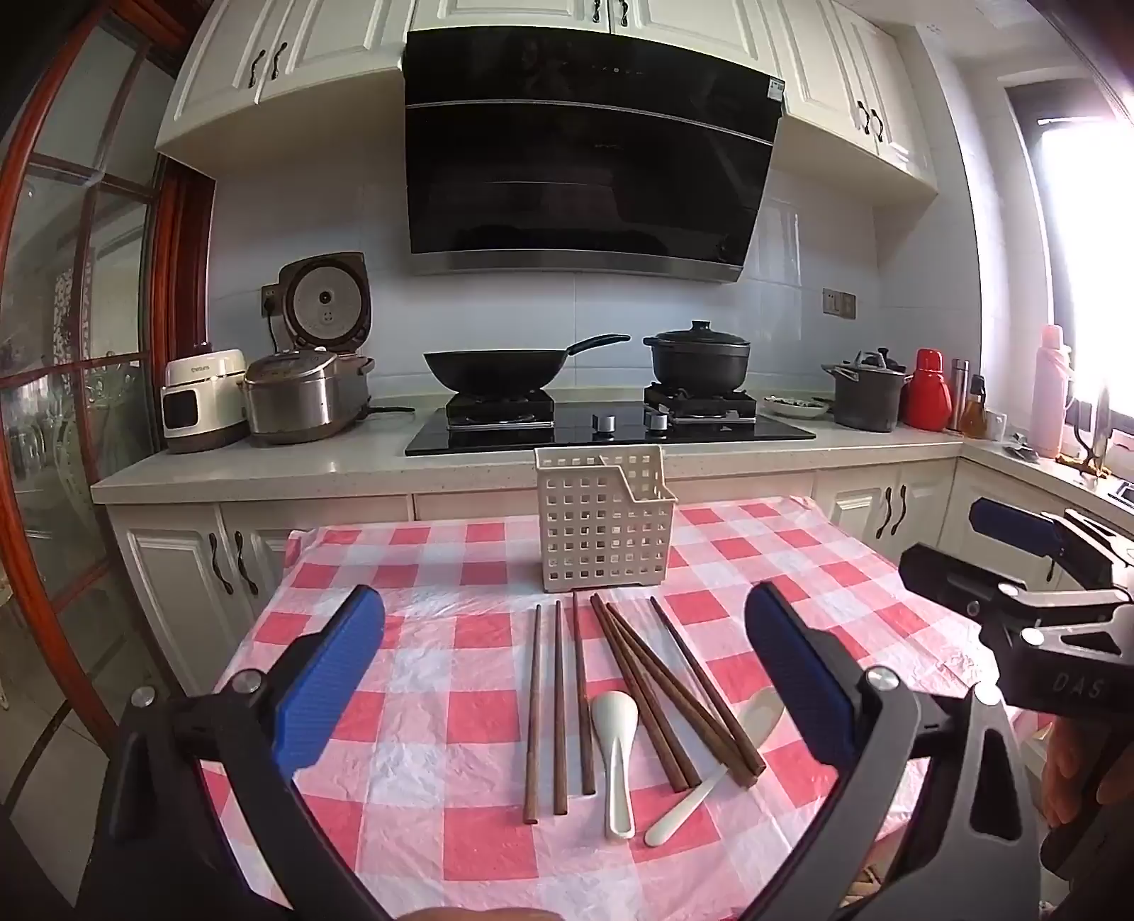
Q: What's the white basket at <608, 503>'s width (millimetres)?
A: Roughly 140 mm
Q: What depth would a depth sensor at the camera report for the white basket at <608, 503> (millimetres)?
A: Roughly 447 mm
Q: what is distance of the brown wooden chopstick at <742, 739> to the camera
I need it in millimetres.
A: Roughly 247 mm
